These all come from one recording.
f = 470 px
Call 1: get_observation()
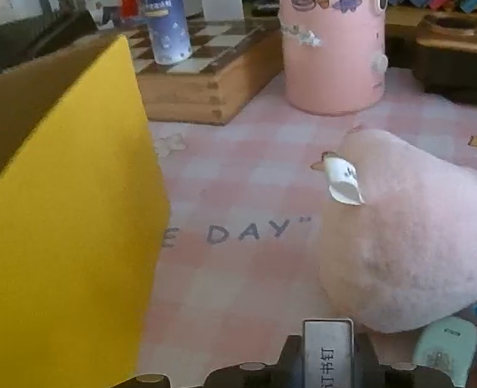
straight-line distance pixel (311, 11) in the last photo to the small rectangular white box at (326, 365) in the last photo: 28 centimeters
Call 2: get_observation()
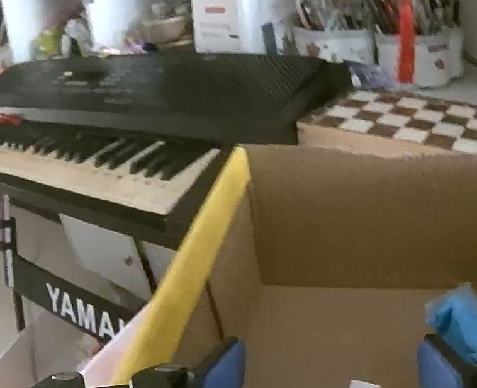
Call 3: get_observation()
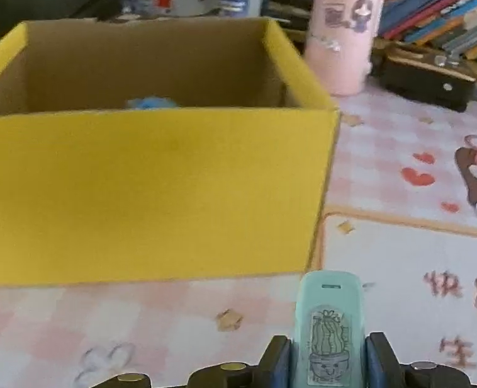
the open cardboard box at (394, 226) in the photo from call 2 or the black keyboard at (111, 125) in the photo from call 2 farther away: The black keyboard
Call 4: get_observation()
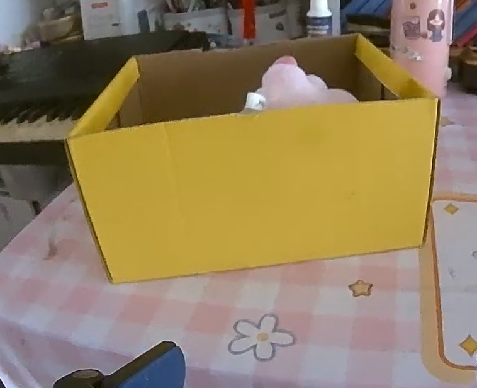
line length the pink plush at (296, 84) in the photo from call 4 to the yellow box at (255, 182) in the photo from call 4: 7 centimeters
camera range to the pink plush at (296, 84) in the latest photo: 31 centimeters
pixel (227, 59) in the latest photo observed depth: 46 centimeters
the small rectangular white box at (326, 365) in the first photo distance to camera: 12 centimeters
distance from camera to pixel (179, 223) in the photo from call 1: 29 centimeters
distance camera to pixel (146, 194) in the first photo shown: 26 centimeters
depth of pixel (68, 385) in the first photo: 15 centimeters
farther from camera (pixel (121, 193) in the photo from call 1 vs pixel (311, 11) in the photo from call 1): Pixel (311, 11) in the photo from call 1
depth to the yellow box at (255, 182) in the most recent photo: 30 centimeters
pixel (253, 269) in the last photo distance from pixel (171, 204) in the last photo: 8 centimeters
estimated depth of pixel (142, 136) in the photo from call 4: 28 centimeters
